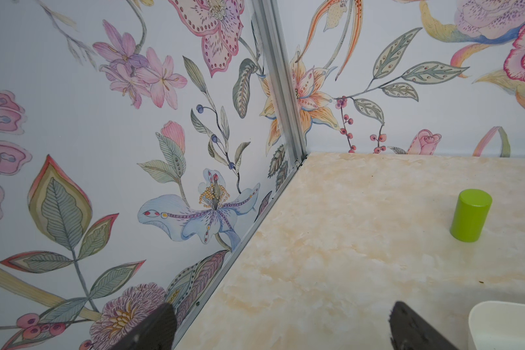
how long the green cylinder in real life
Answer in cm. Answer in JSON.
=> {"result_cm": 6.2}
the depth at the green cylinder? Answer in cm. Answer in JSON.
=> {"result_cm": 24.3}
